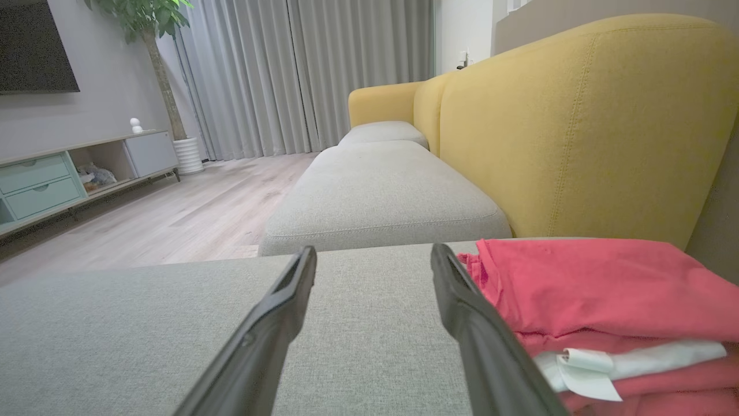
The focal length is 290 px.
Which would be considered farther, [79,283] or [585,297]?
[79,283]

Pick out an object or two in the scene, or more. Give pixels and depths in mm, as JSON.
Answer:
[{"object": "yellow backrest", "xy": [577, 127], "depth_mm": 455}, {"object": "low cabinet", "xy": [63, 173], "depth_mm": 1708}]

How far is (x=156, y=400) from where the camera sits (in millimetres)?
209

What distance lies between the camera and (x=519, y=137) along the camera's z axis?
23.30 inches

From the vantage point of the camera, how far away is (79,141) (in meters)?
2.100

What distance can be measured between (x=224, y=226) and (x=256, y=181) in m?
0.970

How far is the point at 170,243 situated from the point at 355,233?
1.289m

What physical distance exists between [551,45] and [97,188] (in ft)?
9.229

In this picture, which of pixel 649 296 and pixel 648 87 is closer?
pixel 649 296

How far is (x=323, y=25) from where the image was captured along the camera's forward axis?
305.5cm

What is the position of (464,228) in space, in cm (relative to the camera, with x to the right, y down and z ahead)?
(19.6, -0.6, 59.0)

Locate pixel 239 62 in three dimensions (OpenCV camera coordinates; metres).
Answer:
(-1.499, -1.934, 3.219)

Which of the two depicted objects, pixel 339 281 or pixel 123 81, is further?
pixel 123 81

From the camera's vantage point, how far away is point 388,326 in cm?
25.9

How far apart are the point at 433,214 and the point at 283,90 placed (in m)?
3.381

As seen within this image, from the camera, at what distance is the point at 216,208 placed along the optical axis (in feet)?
6.191

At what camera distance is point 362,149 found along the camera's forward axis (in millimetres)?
1236

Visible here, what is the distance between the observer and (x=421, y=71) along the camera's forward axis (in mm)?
3216
